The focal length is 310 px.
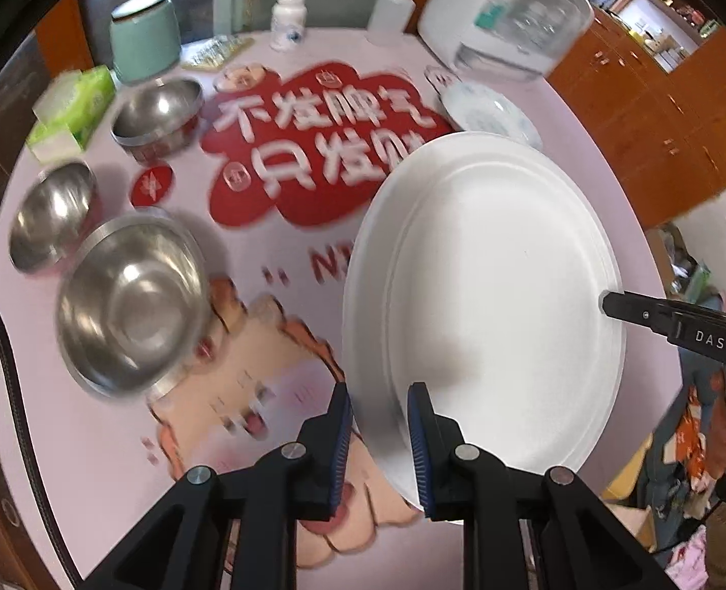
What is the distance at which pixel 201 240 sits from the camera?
0.264 metres

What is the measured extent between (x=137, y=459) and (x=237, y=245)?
0.218 meters

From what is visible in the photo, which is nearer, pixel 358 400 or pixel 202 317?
pixel 358 400

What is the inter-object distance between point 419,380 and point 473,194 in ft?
0.321

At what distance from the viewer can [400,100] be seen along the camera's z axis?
15.13 inches

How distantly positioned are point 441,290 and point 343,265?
6.17 inches

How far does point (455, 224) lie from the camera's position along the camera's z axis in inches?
5.84

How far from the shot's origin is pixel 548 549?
4.4cm

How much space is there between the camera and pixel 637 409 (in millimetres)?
340

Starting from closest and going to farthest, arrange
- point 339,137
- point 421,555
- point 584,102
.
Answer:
point 421,555 < point 339,137 < point 584,102

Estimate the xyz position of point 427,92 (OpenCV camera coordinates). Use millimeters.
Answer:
(95, -317, 406)

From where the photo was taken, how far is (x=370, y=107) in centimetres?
36.4

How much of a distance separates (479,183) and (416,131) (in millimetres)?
268

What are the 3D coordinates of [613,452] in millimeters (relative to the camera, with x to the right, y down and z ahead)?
(368, 225, 304)

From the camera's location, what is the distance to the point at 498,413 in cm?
15.6

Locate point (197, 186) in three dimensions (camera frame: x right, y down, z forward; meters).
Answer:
(-0.171, -0.114, 0.278)

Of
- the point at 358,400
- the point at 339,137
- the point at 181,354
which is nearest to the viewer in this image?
the point at 358,400

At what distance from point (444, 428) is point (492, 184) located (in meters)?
0.130

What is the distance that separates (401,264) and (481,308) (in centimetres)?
5.2

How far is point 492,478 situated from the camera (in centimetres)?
6.2

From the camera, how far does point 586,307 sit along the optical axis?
187 millimetres

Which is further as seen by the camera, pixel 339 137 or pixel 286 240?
pixel 339 137

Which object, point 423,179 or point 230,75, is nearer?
point 423,179
